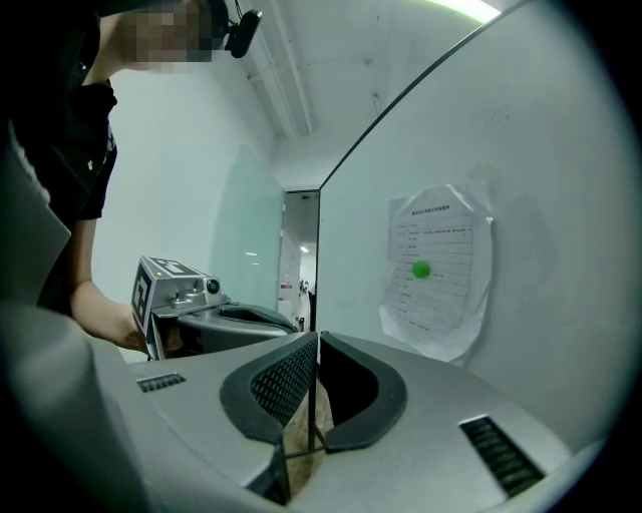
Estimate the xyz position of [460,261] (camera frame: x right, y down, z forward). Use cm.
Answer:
(21.2, 0.9, 18.2)

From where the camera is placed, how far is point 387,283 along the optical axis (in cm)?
31.8

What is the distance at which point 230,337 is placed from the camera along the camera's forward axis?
9.3cm

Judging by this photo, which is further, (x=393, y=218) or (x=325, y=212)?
(x=325, y=212)

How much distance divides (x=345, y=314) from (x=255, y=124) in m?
2.320

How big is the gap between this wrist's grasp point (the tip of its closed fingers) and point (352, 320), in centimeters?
35.7

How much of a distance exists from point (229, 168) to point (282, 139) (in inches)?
57.33

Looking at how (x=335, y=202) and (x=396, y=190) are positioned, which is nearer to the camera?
(x=396, y=190)

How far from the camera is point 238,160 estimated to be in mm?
1216

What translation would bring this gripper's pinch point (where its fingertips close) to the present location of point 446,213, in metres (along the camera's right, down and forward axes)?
(0.215, -0.121, 0.098)

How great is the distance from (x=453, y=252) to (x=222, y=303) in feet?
1.099

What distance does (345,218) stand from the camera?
1.699 feet

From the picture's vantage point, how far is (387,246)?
1.079ft

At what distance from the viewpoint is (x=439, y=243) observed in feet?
0.710

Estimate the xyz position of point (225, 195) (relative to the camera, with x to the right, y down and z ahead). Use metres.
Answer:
(-0.813, -0.501, 1.108)

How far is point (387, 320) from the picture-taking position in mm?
301

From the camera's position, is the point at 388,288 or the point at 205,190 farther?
the point at 205,190

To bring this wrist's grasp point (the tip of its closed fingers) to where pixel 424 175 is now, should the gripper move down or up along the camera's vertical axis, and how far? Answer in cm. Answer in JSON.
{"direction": "up", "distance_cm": 20.9}

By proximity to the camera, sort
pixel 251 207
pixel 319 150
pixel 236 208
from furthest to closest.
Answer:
pixel 319 150 → pixel 251 207 → pixel 236 208

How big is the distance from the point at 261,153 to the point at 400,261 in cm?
218.6

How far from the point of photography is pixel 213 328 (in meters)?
0.095

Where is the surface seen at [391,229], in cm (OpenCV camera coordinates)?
(15.8, -5.6, 32.0)

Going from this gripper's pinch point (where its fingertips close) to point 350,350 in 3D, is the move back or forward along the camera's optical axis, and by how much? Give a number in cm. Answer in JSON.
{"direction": "back", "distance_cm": 3.0}

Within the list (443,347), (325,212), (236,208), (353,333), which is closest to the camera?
(443,347)

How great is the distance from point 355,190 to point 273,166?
6.735 ft

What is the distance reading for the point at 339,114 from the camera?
181.0 cm

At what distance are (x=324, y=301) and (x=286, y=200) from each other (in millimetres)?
1694
